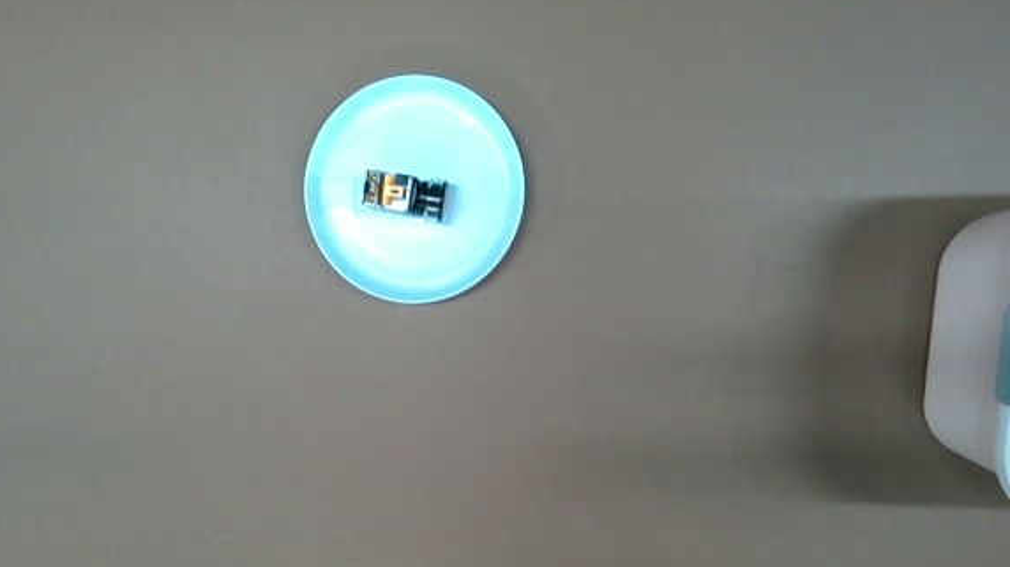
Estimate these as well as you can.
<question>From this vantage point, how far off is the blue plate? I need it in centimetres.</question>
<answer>Around 56.9 centimetres</answer>
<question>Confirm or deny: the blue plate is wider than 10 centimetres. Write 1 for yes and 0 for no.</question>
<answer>1</answer>
